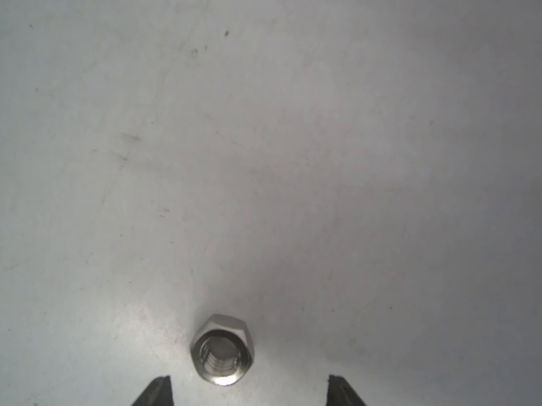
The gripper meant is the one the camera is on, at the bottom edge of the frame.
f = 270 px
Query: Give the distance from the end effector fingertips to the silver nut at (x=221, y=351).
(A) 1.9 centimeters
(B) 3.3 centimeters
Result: A
